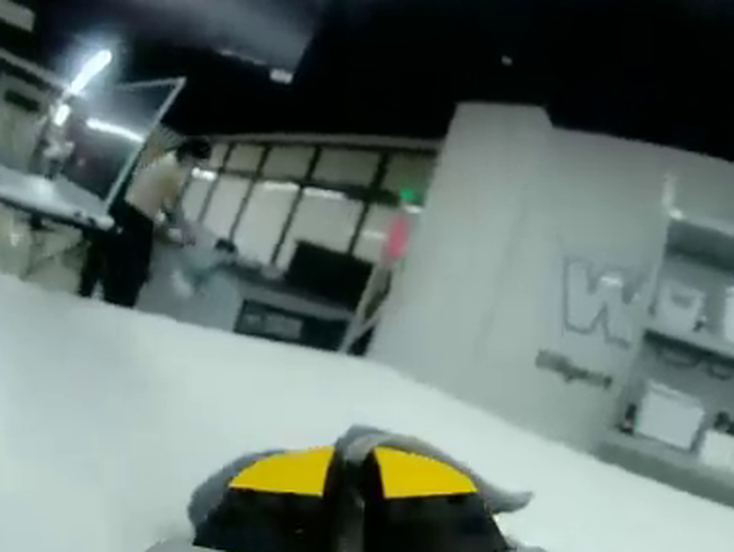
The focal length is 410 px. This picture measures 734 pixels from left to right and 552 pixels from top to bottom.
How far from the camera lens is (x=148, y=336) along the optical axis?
1.720ft

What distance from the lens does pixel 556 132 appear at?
2757 mm

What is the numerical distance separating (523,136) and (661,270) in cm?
140.0

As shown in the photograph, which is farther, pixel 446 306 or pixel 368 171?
pixel 368 171

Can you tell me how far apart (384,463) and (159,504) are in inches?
7.95

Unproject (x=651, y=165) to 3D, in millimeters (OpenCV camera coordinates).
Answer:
(2029, -751, 2326)

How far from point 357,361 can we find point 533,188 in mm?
2299

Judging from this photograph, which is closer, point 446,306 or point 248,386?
point 248,386

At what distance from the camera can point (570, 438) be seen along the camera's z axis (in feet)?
7.36

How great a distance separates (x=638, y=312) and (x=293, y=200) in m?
3.83

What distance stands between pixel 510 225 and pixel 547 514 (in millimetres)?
2559

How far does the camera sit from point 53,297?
18.34 inches

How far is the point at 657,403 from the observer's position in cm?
168.8

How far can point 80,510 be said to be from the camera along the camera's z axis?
164 millimetres

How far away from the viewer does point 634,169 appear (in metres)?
2.40

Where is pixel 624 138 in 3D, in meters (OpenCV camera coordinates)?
(1.905, -0.979, 2.465)

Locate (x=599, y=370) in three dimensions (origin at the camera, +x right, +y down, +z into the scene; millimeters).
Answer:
(1472, 607, 2257)

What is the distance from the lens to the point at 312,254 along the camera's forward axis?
12.998 feet

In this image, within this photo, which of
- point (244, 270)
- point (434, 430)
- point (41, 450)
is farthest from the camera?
point (244, 270)

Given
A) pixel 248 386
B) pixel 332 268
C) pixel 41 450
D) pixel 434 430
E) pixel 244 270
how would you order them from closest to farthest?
pixel 41 450
pixel 248 386
pixel 434 430
pixel 244 270
pixel 332 268

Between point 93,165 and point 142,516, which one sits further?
point 93,165

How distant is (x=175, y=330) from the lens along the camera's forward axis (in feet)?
2.03

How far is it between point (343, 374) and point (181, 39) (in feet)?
2.30
